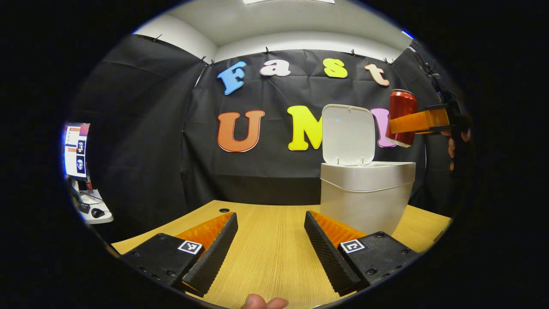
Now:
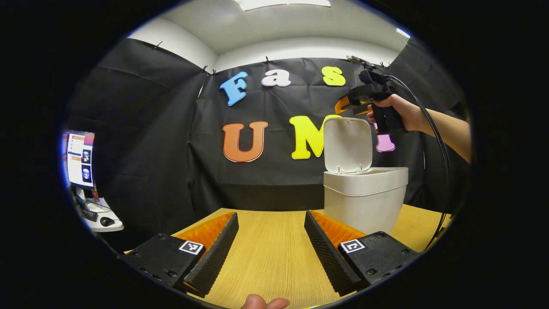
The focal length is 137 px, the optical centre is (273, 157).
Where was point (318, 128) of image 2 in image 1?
[317, 119]
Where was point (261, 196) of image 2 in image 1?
[255, 188]
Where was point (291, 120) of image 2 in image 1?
[289, 110]
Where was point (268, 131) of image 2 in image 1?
[264, 121]
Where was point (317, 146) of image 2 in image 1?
[315, 137]
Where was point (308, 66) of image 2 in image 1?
[308, 57]
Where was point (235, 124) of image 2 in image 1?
[231, 113]
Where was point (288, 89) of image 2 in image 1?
[287, 79]
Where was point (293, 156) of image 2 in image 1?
[290, 147]
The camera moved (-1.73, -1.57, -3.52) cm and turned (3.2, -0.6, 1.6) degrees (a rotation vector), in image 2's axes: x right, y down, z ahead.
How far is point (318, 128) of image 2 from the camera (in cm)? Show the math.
In image 1: (317, 119)
Lens distortion: too large to triangulate
Estimated depth ≈ 77.9 cm
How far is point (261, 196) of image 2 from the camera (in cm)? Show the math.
In image 1: (255, 188)
Lens distortion: too large to triangulate
Estimated depth ≈ 75.6 cm
